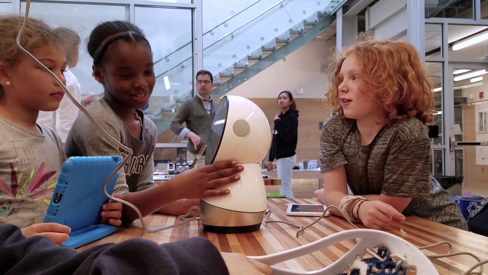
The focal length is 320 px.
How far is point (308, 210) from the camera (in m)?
0.943
